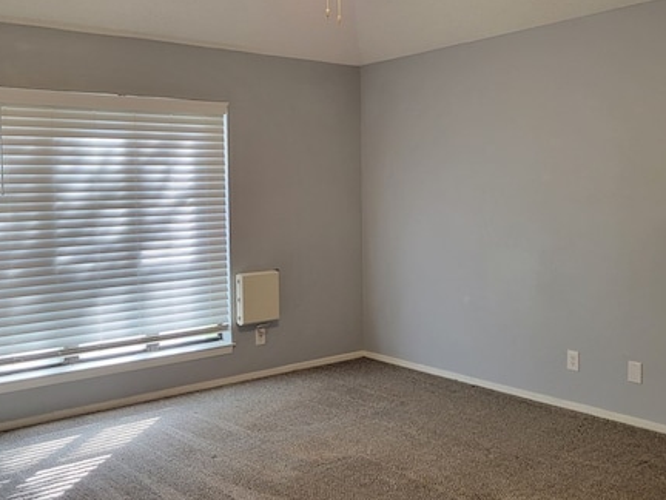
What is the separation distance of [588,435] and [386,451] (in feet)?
3.79

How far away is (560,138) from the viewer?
430 centimetres

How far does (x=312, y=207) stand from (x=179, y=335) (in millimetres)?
1430

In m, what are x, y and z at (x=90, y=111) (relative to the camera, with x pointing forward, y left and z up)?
(4.18, 1.51, 0.86)

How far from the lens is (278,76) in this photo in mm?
5056

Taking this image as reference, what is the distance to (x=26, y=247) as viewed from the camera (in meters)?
3.99

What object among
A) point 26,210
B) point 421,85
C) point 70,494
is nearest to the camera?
point 70,494

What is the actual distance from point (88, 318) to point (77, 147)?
3.53ft

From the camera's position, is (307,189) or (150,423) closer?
(150,423)

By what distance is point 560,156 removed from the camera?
431 centimetres

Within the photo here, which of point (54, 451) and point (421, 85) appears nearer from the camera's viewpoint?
point (54, 451)

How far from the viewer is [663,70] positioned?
3801 millimetres

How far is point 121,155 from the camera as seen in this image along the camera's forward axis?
170 inches

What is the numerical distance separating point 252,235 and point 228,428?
4.98 feet

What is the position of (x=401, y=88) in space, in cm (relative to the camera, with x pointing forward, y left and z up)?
(524, -53, 124)

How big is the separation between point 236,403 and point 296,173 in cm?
179

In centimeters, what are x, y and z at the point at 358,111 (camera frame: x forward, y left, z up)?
(556, -21, 113)

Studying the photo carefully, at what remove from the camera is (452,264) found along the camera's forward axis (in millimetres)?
4992

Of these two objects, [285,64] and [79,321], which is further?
[285,64]

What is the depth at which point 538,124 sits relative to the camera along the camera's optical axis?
4.41 m

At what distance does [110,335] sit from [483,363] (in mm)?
2545

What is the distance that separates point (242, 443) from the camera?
3736 millimetres

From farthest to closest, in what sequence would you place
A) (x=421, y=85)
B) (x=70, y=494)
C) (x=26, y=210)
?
(x=421, y=85) > (x=26, y=210) > (x=70, y=494)
